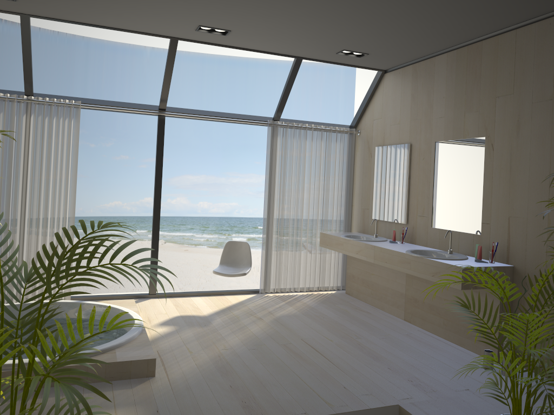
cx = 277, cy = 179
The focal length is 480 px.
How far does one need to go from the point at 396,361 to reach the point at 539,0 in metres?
2.89

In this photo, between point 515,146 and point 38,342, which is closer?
point 38,342

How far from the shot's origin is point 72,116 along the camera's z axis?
4945 millimetres

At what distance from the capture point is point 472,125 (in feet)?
14.3

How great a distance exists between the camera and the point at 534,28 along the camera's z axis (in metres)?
3.80

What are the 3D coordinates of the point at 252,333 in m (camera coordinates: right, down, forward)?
(-0.22, 1.38, 4.26)

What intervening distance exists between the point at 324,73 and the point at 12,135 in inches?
500

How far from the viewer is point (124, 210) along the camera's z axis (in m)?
15.1

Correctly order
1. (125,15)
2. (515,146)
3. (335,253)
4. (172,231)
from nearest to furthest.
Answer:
1. (515,146)
2. (125,15)
3. (335,253)
4. (172,231)

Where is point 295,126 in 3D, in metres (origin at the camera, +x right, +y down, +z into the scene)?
(0.23, -0.64, 5.84)

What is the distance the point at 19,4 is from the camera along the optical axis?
4.04m

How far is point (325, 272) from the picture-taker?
600 cm

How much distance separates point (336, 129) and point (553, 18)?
283cm

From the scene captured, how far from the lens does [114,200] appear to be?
49.1 ft

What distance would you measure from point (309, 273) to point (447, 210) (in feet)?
6.59

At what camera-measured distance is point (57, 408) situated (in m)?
1.35

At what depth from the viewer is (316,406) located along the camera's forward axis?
292 cm

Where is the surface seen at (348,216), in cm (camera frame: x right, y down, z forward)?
(91, 48, 615)

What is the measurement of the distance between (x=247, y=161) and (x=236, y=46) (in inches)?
436

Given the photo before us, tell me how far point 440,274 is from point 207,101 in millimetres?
12895

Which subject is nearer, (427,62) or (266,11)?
(266,11)

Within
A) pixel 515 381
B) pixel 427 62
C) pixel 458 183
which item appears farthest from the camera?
pixel 427 62

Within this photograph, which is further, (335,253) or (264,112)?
(264,112)
